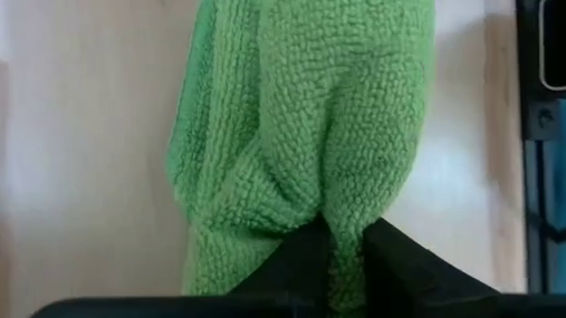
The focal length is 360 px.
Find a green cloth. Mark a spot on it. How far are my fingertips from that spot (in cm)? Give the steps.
Where the fingertips would meet: pixel (338, 224), depth ≈ 11.0 cm
Green cloth: pixel (303, 107), depth ≈ 8.3 cm
Forward = object depth - fingertip depth = 8.3 - 11.0 = -2.7 cm
Right of the fingertips ≈ -1.0 cm
Down from the fingertips ≈ -3.1 cm
Distance = √(forward² + right² + down²) = √((-2.7)² + (-1.0)² + (-3.1)²) = 4.2 cm
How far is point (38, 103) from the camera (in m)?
0.09
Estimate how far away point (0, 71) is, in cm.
9.0
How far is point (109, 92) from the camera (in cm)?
10.0
